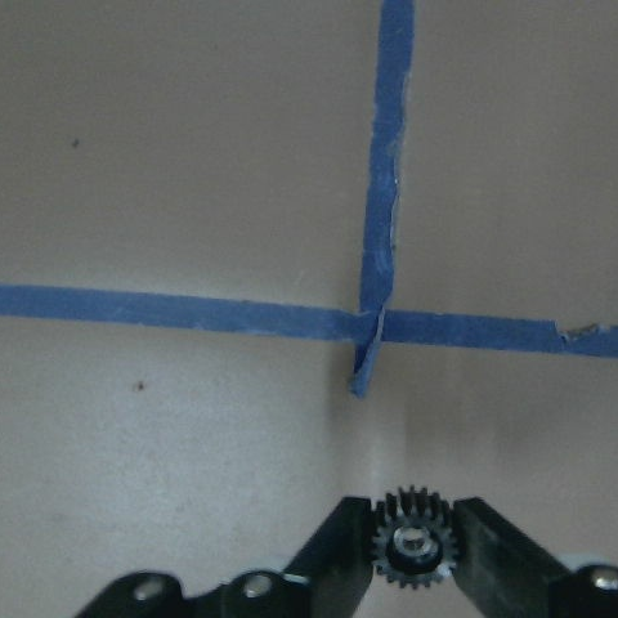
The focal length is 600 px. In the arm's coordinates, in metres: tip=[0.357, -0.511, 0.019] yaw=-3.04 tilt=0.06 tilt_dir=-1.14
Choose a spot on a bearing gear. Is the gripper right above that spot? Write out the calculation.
Bearing gear: at (416, 543)
Spot straight below the gripper: (405, 487)
Offset right in the picture ≈ 0.001 m
Offset up in the picture ≈ 0.006 m (as if seen from straight overhead; perspective puts the point's pixel below the landing spot)
Picture right, in the arm's axes = (cos(yaw), sin(yaw)) = (cos(-3.04), sin(-3.04)) = (-0.995, -0.101)
Picture up, in the arm's axes = (-sin(yaw), cos(yaw)) = (0.101, -0.995)
Move = offset right · picture right + offset up · picture up = 0.001 · (-0.995, -0.101) + 0.006 · (0.101, -0.995) = (0.000, -0.006) m
New position = tip + move = (0.357, -0.511) + (0.000, -0.006) = (0.357, -0.517) m
Length of the move = √(0.000² + (-0.006)²) = 0.006 m
Lined up (within 0.02 m)? 0.006 < 0.02, so yes
